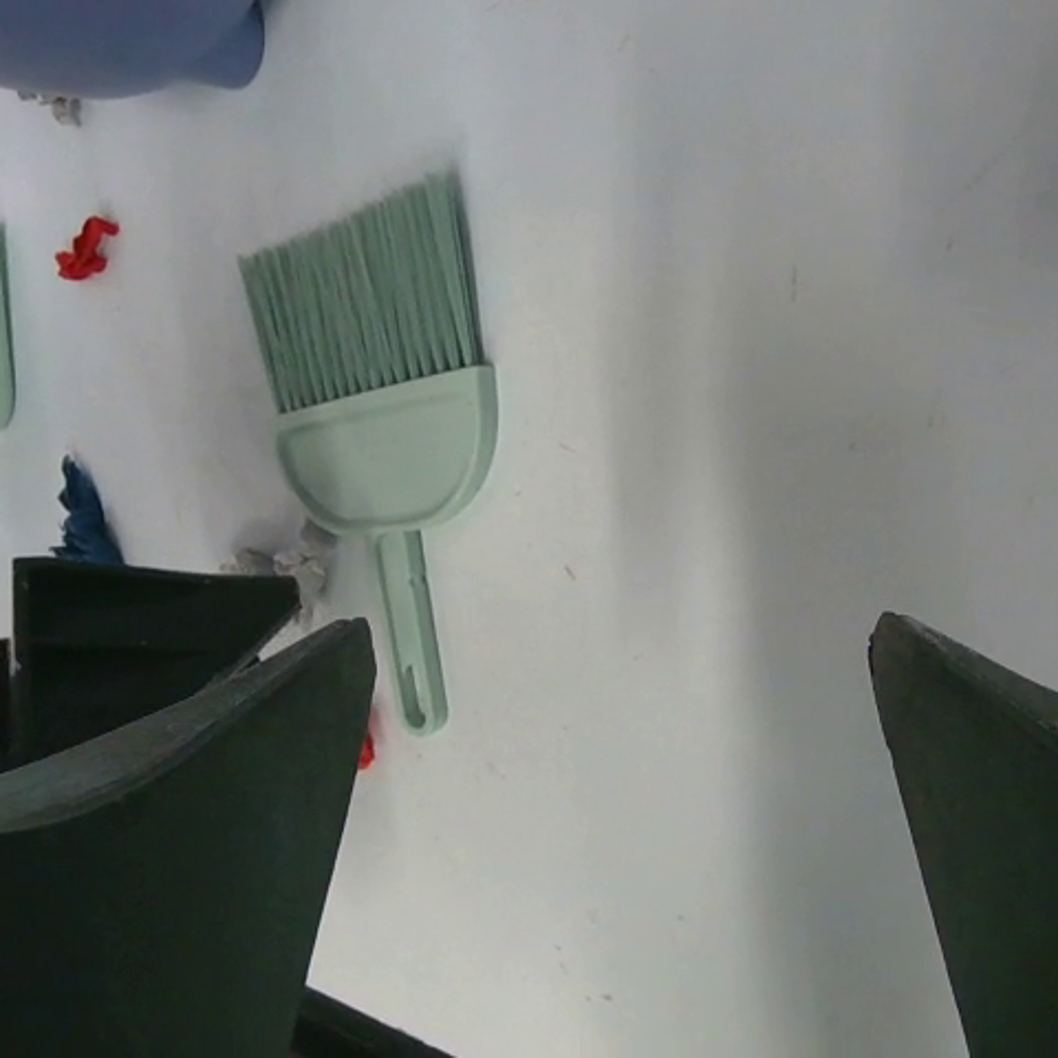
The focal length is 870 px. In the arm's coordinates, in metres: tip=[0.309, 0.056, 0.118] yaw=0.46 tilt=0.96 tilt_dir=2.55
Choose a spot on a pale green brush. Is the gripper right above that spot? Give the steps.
Pale green brush: at (364, 303)
Going straight down, the gripper lands at: (838, 566)
Offset right in the picture: about -0.181 m
Offset up in the picture: about 0.087 m
Picture right, in the arm's axes = (cos(yaw), sin(yaw)) = (cos(0.46), sin(0.46)) = (0.896, 0.444)
Picture up, in the arm's axes = (-sin(yaw), cos(yaw)) = (-0.444, 0.896)
Move = offset right * picture right + offset up * picture up = -0.181 * (0.896, 0.444) + 0.087 * (-0.444, 0.896) = (-0.201, -0.002) m
Target = tip + move = (0.309, 0.056) + (-0.201, -0.002) = (0.108, 0.054) m
Distance to move = sqrt((-0.201)^2 + (-0.002)^2) = 0.201 m
Lined up (within 0.02 m)? 0.201 >= 0.02, so no
